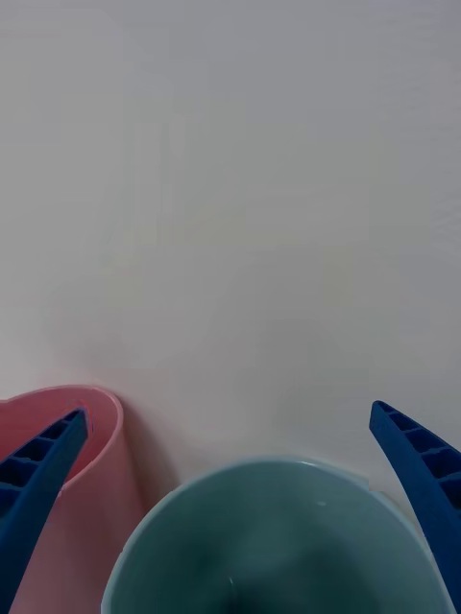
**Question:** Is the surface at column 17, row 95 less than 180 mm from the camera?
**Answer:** No

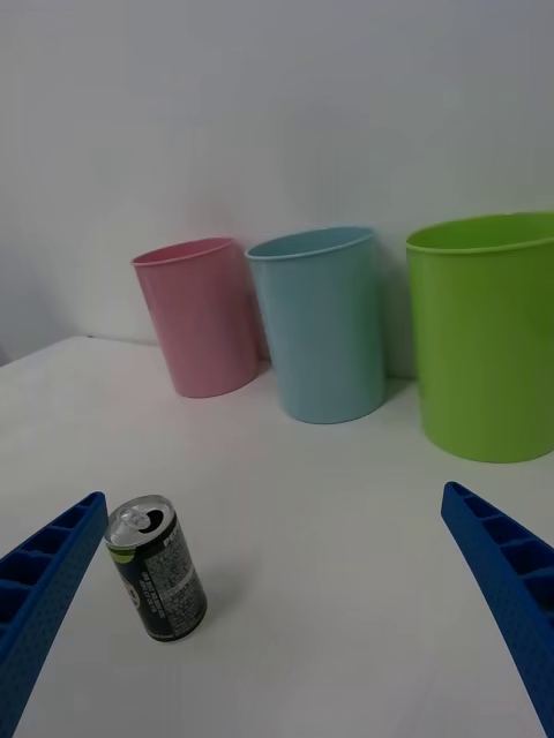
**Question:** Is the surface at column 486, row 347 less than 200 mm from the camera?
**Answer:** No

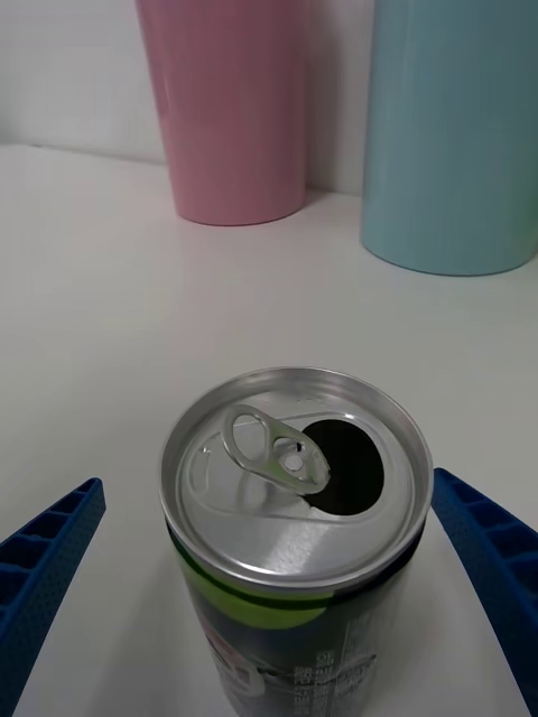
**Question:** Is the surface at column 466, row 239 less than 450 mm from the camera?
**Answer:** Yes

